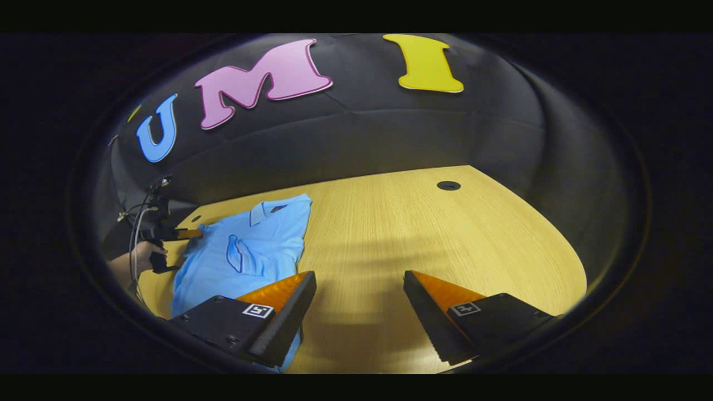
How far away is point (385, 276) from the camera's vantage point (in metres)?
0.197

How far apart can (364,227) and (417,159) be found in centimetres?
32.2

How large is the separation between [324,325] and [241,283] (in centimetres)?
17.1

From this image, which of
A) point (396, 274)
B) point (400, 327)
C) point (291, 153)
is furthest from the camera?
point (291, 153)

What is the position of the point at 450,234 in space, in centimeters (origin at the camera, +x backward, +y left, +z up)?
(-23.3, -14.6, -3.6)

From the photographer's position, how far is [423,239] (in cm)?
23.9

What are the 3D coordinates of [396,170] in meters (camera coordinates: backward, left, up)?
(-0.491, -0.122, 0.150)

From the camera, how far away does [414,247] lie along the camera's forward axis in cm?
22.9

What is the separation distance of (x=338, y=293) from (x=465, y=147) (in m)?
0.566

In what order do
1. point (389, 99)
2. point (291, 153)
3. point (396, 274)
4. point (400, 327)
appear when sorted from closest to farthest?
point (400, 327), point (396, 274), point (389, 99), point (291, 153)

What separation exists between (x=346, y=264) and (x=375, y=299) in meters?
0.075

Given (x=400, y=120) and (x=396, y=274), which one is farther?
(x=400, y=120)

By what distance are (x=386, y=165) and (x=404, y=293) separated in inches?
16.21

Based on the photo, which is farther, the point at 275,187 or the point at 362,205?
the point at 275,187

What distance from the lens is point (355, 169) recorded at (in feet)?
1.604

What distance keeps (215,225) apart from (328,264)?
44.2cm

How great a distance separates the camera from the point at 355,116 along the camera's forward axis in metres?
0.352

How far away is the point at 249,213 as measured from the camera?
16.15 inches

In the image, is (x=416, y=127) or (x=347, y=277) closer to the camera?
(x=347, y=277)

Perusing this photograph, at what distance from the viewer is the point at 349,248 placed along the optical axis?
0.255 m

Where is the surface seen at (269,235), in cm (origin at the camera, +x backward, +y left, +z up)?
(-31.0, 18.0, -5.1)

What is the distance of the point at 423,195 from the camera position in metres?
0.344

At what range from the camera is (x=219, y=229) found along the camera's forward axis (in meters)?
0.367
